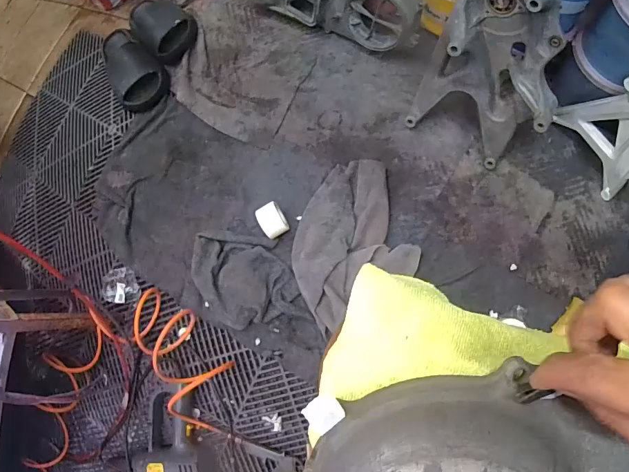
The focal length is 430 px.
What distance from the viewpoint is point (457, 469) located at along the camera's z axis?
0.164 metres

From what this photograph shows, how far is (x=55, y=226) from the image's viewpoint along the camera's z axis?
2.876 feet

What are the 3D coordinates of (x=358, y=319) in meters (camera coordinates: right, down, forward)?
(0.026, 0.050, 0.251)

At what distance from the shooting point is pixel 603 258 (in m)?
0.669

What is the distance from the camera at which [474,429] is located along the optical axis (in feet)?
0.588

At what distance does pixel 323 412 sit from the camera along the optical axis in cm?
22.0

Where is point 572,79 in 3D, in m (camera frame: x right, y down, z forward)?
(0.489, -0.328, 0.689)

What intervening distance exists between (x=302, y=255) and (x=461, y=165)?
1.102 ft

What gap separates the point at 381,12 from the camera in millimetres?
725

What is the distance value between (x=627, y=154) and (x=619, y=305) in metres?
0.627

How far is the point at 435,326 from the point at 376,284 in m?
0.045

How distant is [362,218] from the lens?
73.8 centimetres

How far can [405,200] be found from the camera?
76.6 cm

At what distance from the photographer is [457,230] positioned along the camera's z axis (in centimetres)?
73.3

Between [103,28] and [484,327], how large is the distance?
1.192m

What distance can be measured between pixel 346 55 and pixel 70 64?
2.523 ft

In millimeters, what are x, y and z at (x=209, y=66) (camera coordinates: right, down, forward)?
(-244, -366, 859)
